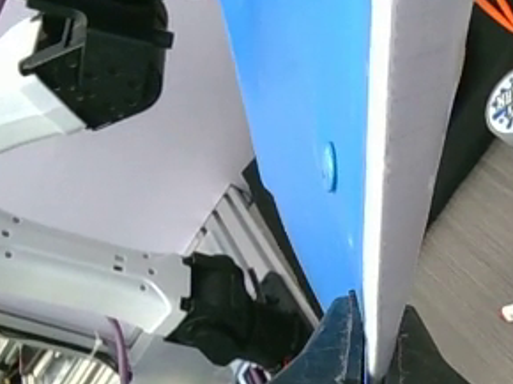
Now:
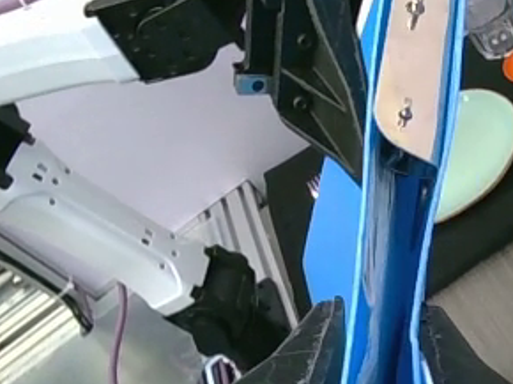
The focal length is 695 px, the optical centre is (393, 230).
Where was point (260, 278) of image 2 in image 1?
[263, 274]
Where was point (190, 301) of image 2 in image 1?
[182, 315]
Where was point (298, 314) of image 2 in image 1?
[306, 298]
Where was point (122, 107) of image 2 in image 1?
[81, 154]
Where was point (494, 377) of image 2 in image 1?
on the gripper
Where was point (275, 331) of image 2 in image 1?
[287, 321]
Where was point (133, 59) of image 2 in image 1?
moved
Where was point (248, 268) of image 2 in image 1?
[234, 266]
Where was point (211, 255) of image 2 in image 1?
[191, 264]
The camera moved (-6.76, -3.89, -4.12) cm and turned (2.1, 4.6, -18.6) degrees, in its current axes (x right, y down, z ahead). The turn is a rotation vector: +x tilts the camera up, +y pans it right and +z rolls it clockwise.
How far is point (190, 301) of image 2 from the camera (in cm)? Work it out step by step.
In image 1: (182, 315)
Lens distortion: small
With the camera's turn undone = (182, 315) rotated by (-2.1, -4.6, 18.6) degrees = (98, 260)
Disparity in x = 98 - 190 = -92 px
Pixels from centre = 98 - 393 = -295 px
Depth = (focal length * move right - pixels from centre * move ahead) / disparity = (695 * (-6.76) - (-295) * (-4.12)) / (-92) = (-4698.2 - 1215.4) / (-92) = -5913.6 / (-92) = 64.3 cm
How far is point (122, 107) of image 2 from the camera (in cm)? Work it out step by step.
In image 1: (81, 154)
Lens distortion: small
With the camera's turn undone = (81, 154) rotated by (-2.1, -4.6, 18.6) degrees = (53, 69)
Disparity in x = 53 - 122 = -69 px
Pixels from centre = 53 - 393 = -340 px
Depth = (focal length * move right - pixels from centre * move ahead) / disparity = (695 * (-6.76) - (-340) * (-4.12)) / (-69) = (-4698.2 - 1400.8) / (-69) = -6099 / (-69) = 88.4 cm
